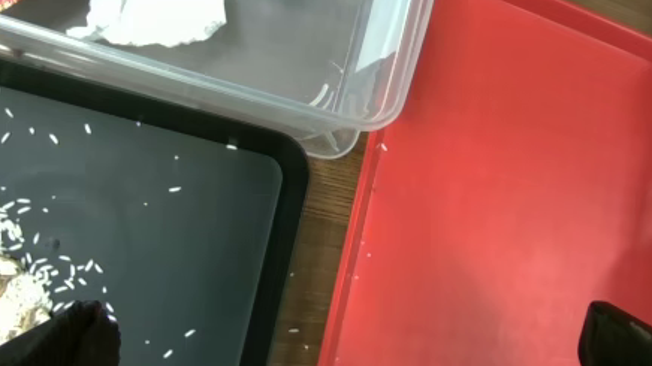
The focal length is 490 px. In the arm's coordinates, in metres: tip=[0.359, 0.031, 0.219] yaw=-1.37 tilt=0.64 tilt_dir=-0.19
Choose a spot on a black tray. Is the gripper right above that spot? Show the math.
Black tray: pixel (190, 248)
Going straight down, the gripper lands at: (249, 249)
Gap right in the image ≈ -0.037 m
Gap up in the image ≈ 0.000 m
Image right, in the arm's axes = (cos(yaw), sin(yaw)) = (cos(-1.37), sin(-1.37)) = (0.199, -0.980)
Image up, in the arm's axes = (-sin(yaw), cos(yaw)) = (0.980, 0.199)
Move = gap right × image right + gap up × image up = -0.037 × (0.199, -0.980) + 0.000 × (0.980, 0.199) = (-0.007, 0.036) m
Goal = tip + move = (0.359, 0.031) + (-0.007, 0.036) = (0.352, 0.067) m
Distance to move = √((-0.007)² + 0.036²) = 0.037 m
Lined up (within 0.02 m)? 0.037 ≥ 0.02, so no
